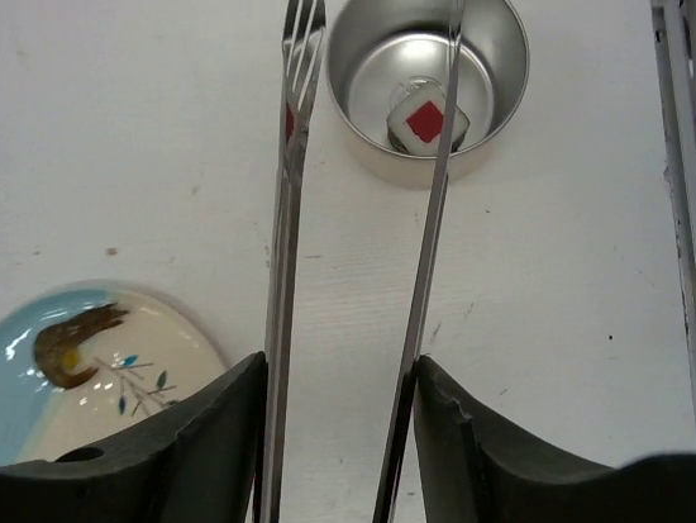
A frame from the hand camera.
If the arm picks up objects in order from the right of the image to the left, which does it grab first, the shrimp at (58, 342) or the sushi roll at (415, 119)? the sushi roll
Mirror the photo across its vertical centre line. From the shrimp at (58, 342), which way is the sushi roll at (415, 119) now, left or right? left
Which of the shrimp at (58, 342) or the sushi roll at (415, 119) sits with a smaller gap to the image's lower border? the shrimp
